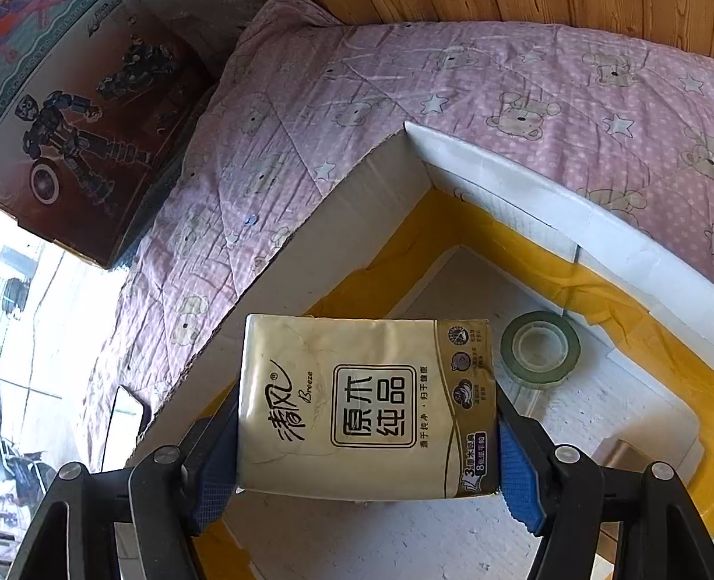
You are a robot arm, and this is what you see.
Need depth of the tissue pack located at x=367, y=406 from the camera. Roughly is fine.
0.09 m

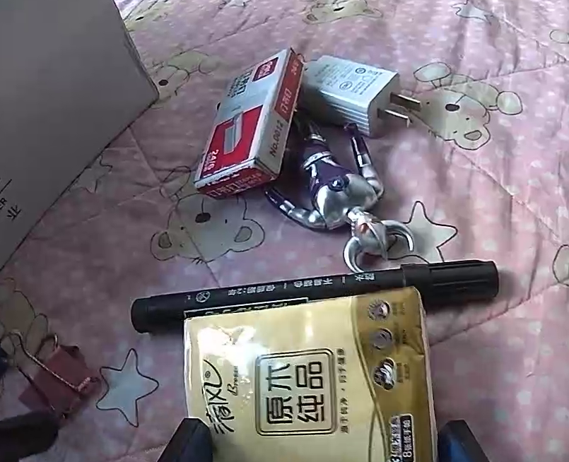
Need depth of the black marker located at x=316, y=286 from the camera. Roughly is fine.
0.15 m

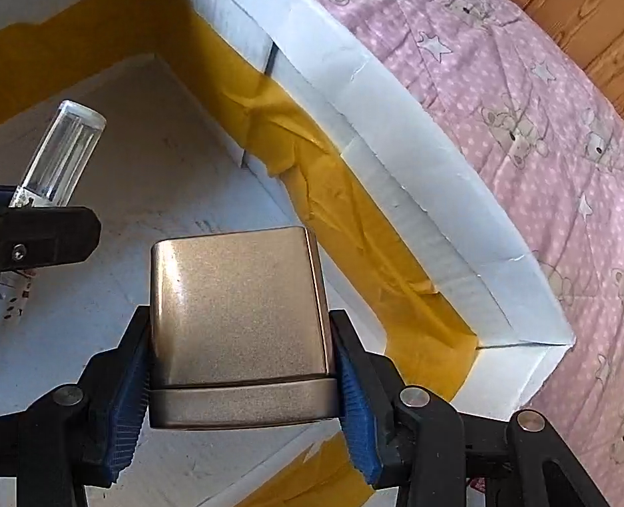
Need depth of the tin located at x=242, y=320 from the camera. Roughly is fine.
0.10 m

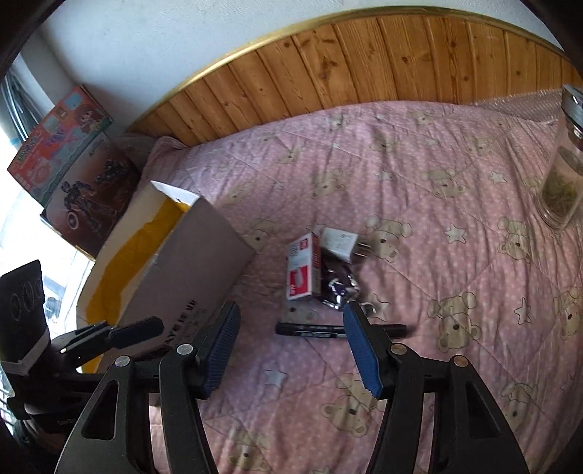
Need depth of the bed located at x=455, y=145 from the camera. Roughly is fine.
0.26 m

